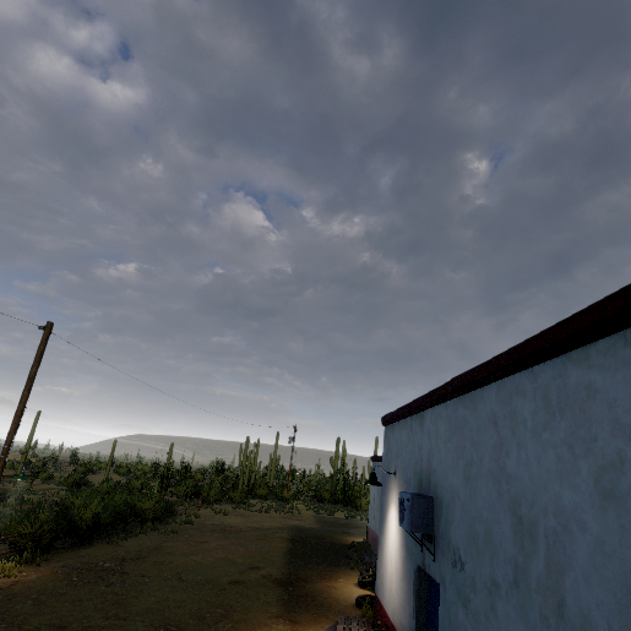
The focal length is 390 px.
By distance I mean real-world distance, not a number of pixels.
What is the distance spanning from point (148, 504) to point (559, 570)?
22.6 metres

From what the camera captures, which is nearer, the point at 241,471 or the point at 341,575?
the point at 341,575

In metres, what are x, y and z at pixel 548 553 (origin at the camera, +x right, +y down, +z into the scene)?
(2.00, 2.05, 3.16)

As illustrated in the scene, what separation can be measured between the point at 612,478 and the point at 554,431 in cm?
72

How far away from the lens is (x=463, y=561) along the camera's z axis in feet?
15.5

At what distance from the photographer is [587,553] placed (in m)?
2.73

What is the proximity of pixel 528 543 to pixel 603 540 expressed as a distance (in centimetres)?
101

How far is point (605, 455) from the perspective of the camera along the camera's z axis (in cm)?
270

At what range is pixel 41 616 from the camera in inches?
334

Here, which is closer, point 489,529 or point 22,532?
point 489,529

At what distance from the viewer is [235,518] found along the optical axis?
1013 inches

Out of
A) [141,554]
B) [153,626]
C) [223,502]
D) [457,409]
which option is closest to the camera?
[457,409]

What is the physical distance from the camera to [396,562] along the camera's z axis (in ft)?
25.5

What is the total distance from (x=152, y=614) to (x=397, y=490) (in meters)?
6.32

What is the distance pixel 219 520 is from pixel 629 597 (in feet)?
86.3

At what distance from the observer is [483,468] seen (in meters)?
4.55

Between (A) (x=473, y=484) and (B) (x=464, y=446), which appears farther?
(B) (x=464, y=446)

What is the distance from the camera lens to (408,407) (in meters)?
8.09

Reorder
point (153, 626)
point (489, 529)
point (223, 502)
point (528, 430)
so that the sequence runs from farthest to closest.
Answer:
point (223, 502), point (153, 626), point (489, 529), point (528, 430)

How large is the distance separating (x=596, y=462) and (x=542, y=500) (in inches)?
31.7

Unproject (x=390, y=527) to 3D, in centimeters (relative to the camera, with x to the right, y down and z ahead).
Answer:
(173, 491, 867)

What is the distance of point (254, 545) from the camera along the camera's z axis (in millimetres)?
16576

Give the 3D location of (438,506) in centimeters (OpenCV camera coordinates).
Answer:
(192, 301, 587)
